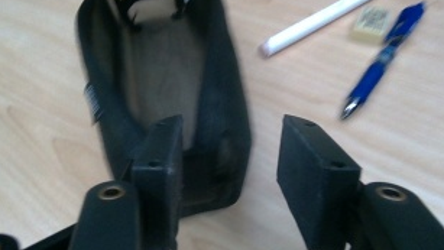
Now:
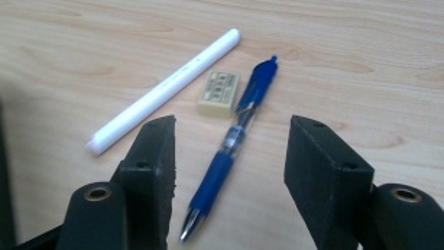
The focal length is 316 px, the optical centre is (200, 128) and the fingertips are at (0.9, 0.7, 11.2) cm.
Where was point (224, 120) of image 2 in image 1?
[374, 45]
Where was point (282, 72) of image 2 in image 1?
[426, 18]
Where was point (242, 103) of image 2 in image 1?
[392, 34]
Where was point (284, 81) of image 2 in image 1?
[427, 25]
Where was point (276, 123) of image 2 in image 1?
[420, 53]
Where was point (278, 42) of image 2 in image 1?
out of view
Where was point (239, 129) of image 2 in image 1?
[389, 51]
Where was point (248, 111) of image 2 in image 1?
[397, 40]
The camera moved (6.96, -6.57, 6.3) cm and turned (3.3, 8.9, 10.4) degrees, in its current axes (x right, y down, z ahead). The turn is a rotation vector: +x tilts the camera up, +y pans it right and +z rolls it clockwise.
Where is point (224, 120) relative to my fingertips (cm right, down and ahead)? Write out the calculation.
Match in image 1: (374, 45)
Lens distortion: small
Corrected for the turn = (374, 45) rotated by (-3.3, -8.9, -10.4) degrees = (298, 45)
Disparity in y = 45 - 120 = -75 px
Pixels from centre = 45 - 128 = -83 px
Depth = (focal length · move down - pixels from centre · move ahead) / disparity = (316 · (-6.57) - (-83) · 6.3) / (-75) = (-2076.12 - (-522.9)) / (-75) = -1553.22 / (-75) = 20.7 cm
Right of the camera = (x - centre x) · depth / focal length = (224 - 200) · 20.7 / 316 = 1.6 cm
Down from the camera = (y - centre y) · depth / focal length = (120 - 128) · 20.7 / 316 = -0.5 cm
From the fingertips = (right, down, depth) - fingertips = (1.6, -0.5, 20.7) - (0.9, 0.7, 11.2) = (0.7, -1.2, 9.5) cm
Would the fingertips close on that exact spot? no
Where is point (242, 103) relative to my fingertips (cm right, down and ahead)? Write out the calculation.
Match in image 1: (392, 34)
Lens distortion: small
Corrected for the turn = (392, 34) rotated by (-3.3, -8.9, -10.4) degrees = (312, 34)
Disparity in x = 312 - 242 = 70 px
Pixels from centre = 312 - 200 = 112 px
Depth = (focal length · move right - pixels from centre · move ahead) / disparity = (316 · 6.96 - 112 · 6.3) / 70 = (2199.36 - 705.6) / 70 = 1493.76 / 70 = 21.3 cm
Right of the camera = (x - centre x) · depth / focal length = (242 - 200) · 21.3 / 316 = 2.8 cm
Down from the camera = (y - centre y) · depth / focal length = (103 - 128) · 21.3 / 316 = -1.7 cm
From the fingertips = (right, down, depth) - fingertips = (2.8, -1.7, 21.3) - (0.9, 0.7, 11.2) = (1.9, -2.4, 10.1) cm
Would the fingertips close on that exact spot? no
